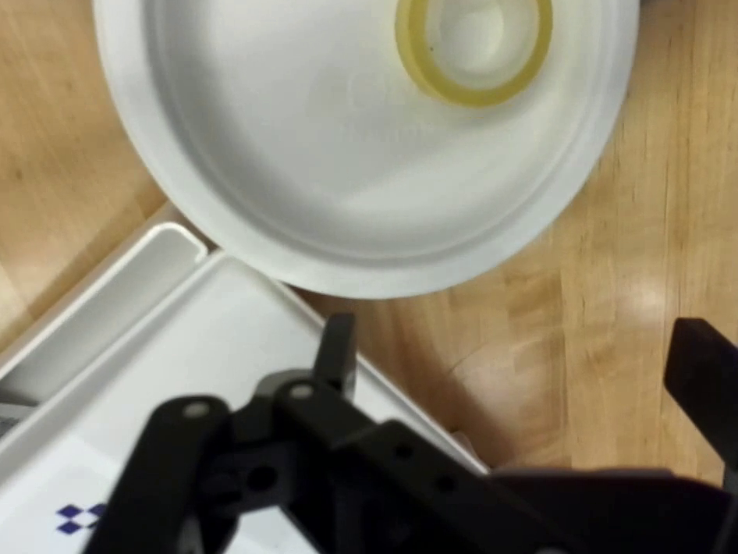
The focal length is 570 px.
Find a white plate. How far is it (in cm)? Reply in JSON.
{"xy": [345, 180], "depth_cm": 18.1}
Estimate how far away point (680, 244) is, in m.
0.27
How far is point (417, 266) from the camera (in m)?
0.19
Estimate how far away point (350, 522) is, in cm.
9.5
